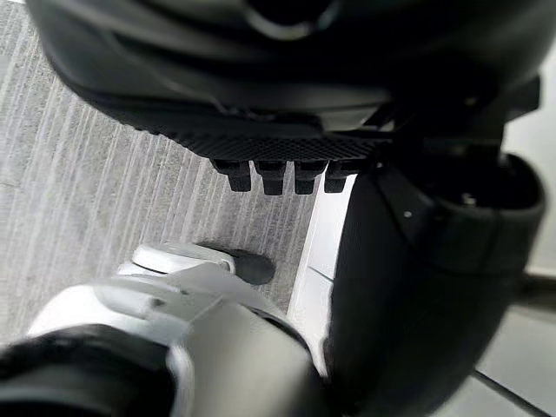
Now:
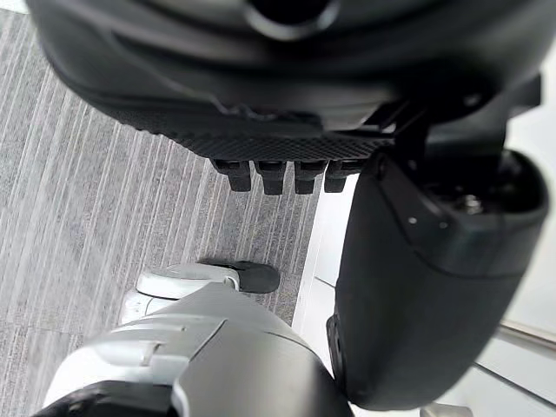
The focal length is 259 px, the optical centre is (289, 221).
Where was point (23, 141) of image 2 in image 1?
[36, 126]
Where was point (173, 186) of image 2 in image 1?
[172, 171]
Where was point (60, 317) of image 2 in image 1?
hidden
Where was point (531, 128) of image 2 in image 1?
hidden
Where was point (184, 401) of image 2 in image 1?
moved
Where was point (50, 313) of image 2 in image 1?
[55, 289]
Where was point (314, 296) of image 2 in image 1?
[309, 286]
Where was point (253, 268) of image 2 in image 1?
[248, 258]
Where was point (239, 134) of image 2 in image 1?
on the gripper
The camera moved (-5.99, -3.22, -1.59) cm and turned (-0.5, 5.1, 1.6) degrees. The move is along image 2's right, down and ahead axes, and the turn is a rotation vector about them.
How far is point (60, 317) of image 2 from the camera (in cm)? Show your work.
Match in image 1: hidden, so can't triangulate
Depth by eye ≈ 54.8 cm
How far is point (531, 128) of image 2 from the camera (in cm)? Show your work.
Match in image 1: hidden, so can't triangulate
Depth by eye ≈ 14.7 cm
